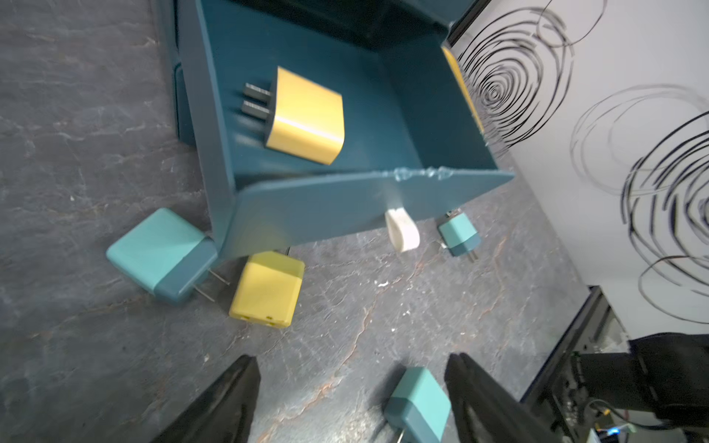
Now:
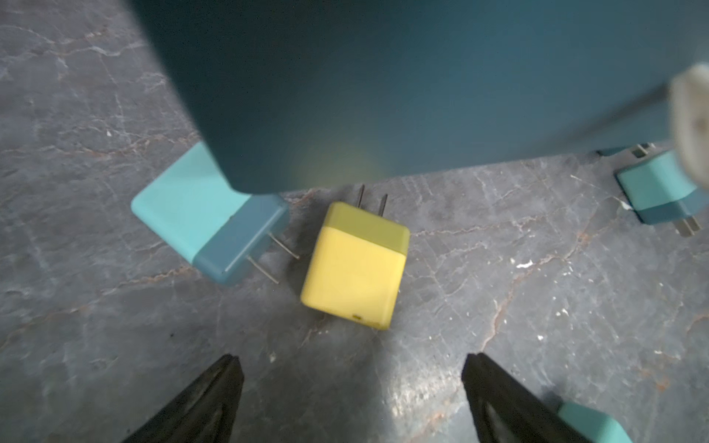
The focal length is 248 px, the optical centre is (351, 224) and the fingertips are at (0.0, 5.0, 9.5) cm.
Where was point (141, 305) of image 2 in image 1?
[97, 327]
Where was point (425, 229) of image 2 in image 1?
[319, 263]
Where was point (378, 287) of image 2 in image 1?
[283, 298]
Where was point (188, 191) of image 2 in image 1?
[153, 240]
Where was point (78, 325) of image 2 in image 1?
[39, 347]
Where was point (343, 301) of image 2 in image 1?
[260, 308]
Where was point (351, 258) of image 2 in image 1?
[266, 281]
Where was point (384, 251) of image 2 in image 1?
[288, 276]
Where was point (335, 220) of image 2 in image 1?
[255, 258]
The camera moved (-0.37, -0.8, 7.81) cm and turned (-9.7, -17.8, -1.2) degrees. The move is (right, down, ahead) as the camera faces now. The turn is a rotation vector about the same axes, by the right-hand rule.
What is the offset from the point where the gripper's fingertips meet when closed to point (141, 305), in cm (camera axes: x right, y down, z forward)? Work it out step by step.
Same point in image 1: (97, 327)
Lens distortion: small
With the camera's turn undone = (97, 327) rotated by (9.7, 17.8, 1.2) degrees = (226, 261)
Disparity in x = 226 - 141 = 85 px
Pixels from centre = 226 - 351 = -125 px
Depth = (focal length * move right - pixels from centre * move ahead) / disparity = (248 * (-0.37) - (-125) * 7.81) / 85 = (-91.76 - (-976.25)) / 85 = 884.49 / 85 = 10.4 cm
Right of the camera ~ -8.9 cm
Down from the camera ~ 3.2 cm
Offset = (right, down, depth) - fingertips = (-8.9, 3.2, 10.4) - (0.0, 5.0, 9.5) = (-8.9, -1.8, 0.9) cm
Is that point where the fingertips would close? no
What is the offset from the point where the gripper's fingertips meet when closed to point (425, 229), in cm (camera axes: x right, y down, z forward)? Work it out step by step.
Same point in image 1: (319, 263)
Lens distortion: small
With the camera's turn undone = (319, 263) rotated by (9.7, 17.8, 1.2) degrees = (396, 221)
Disparity in x = 396 - 425 = -29 px
Pixels from centre = 396 - 351 = 45 px
Depth = (focal length * move right - pixels from centre * move ahead) / disparity = (248 * (-0.37) - 45 * 7.81) / (-29) = (-91.76 - 351.45) / (-29) = -443.21 / (-29) = 15.3 cm
Right of the camera = (x - centre x) * depth / focal length = (425 - 351) * 15.3 / 248 = 4.6 cm
Down from the camera = (y - centre y) * depth / focal length = (229 - 224) * 15.3 / 248 = 0.3 cm
Offset = (right, down, depth) - fingertips = (4.6, 0.3, 15.3) - (0.0, 5.0, 9.5) = (4.6, -4.7, 5.8) cm
Is that point where the fingertips would close? no
